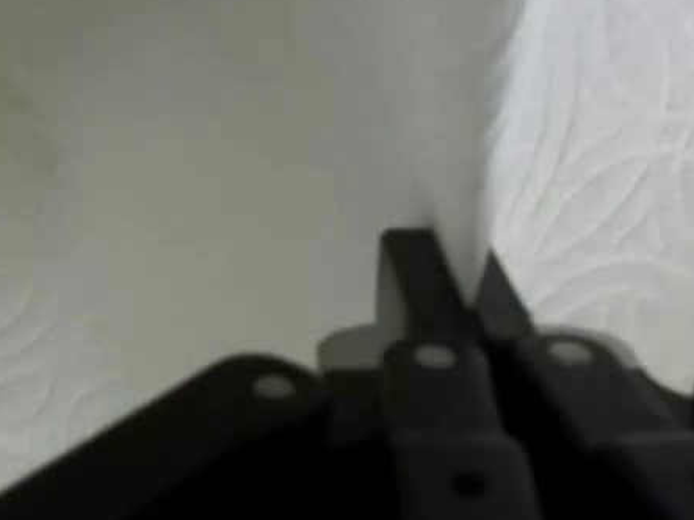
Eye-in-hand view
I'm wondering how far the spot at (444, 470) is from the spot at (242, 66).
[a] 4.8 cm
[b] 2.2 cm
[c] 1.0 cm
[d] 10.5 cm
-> [d]
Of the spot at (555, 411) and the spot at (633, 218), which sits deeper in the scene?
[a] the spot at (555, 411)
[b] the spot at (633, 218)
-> [b]
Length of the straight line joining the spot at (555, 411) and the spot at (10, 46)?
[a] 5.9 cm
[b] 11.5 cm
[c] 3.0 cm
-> [b]
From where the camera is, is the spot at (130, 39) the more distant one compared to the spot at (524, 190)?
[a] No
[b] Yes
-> [a]
